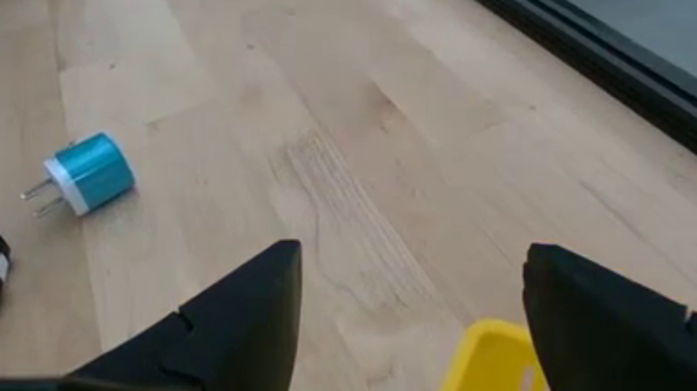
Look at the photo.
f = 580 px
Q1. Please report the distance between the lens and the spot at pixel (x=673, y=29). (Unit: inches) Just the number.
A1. 76.0

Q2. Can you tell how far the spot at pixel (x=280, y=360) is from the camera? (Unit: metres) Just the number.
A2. 0.089

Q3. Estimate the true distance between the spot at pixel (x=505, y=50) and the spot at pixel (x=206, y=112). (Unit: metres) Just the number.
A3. 0.199

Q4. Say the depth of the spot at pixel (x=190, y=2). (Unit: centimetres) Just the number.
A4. 46.9

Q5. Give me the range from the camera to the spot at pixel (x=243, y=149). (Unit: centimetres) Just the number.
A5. 33.1

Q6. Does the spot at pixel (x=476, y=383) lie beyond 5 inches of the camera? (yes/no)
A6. yes

